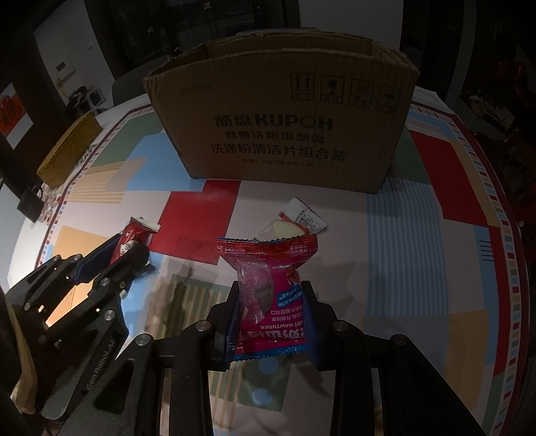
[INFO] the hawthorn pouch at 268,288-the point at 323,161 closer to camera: The hawthorn pouch at 268,288.
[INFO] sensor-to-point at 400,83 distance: 9 cm.
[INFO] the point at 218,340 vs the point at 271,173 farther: The point at 271,173.
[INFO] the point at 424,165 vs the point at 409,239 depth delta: 5 cm.
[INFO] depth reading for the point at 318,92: 12 cm.
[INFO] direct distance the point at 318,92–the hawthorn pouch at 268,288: 14 cm.
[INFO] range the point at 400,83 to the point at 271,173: 16 cm.
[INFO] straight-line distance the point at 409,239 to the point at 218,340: 20 cm.
